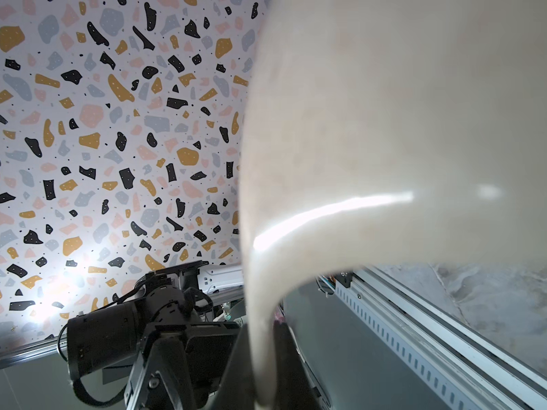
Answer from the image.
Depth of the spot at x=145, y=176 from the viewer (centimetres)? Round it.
69 centimetres

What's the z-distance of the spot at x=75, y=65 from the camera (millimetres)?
572 millimetres

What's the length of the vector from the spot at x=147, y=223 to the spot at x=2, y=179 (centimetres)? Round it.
36 centimetres

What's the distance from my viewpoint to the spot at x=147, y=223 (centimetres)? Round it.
72 centimetres

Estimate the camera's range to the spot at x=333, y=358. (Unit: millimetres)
632 millimetres

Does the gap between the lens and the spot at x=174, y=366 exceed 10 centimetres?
yes

